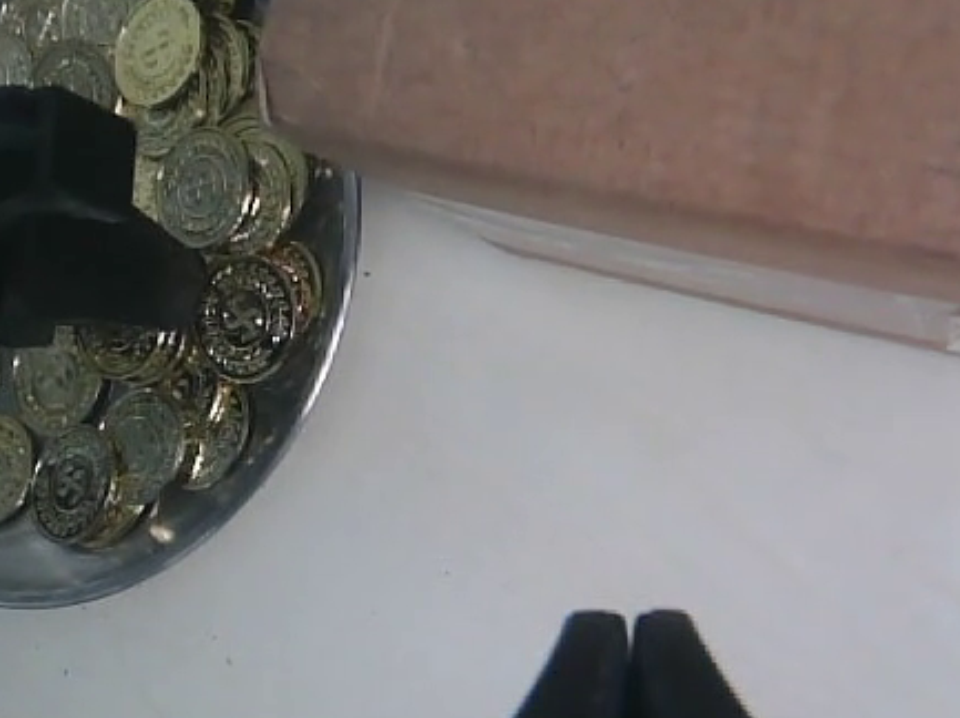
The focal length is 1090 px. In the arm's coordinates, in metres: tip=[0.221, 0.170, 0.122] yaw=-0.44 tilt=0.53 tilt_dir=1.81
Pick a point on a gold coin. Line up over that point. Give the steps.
Gold coin: at (162, 38)
Spot straight below the gripper: (817, 562)
Error right in the image ≈ -0.190 m
Error up in the image ≈ 0.140 m
Image right, in the arm's axes = (cos(yaw), sin(yaw)) = (cos(-0.44), sin(-0.44)) = (0.905, -0.426)
Image up, in the arm's axes = (-sin(yaw), cos(yaw)) = (0.426, 0.905)
Move = error right * image right + error up * image up = -0.190 * (0.905, -0.426) + 0.140 * (0.426, 0.905) = (-0.112, 0.208) m
Goal = tip + move = (0.221, 0.170) + (-0.112, 0.208) = (0.109, 0.378) m
Distance to move = sqrt((-0.112)^2 + 0.208^2) = 0.236 m
Lined up already (within 0.02 m)? 0.236 >= 0.02, so no
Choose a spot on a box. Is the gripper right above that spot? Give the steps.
Box: at (841, 111)
Spot straight below the gripper: (817, 562)
Error right in the image ≈ 0.019 m
Error up in the image ≈ 0.073 m
Image right, in the arm's axes = (cos(yaw), sin(yaw)) = (cos(-0.44), sin(-0.44)) = (0.905, -0.426)
Image up, in the arm's axes = (-sin(yaw), cos(yaw)) = (0.426, 0.905)
Move = error right * image right + error up * image up = 0.019 * (0.905, -0.426) + 0.073 * (0.426, 0.905) = (0.048, 0.058) m
Goal = tip + move = (0.221, 0.170) + (0.048, 0.058) = (0.269, 0.228) m
Distance to move = sqrt(0.048^2 + 0.058^2) = 0.075 m
Lined up (within 0.02 m)? 0.075 >= 0.02, so no
